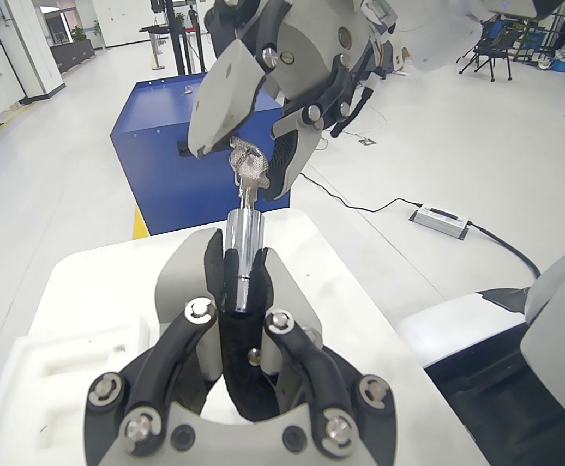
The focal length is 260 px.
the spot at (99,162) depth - 2.3 metres
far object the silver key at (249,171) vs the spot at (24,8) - the spot at (24,8)
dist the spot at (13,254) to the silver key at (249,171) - 2.1 metres
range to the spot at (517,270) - 1.4 metres
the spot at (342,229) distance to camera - 1.6 metres
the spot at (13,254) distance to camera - 1.3 metres
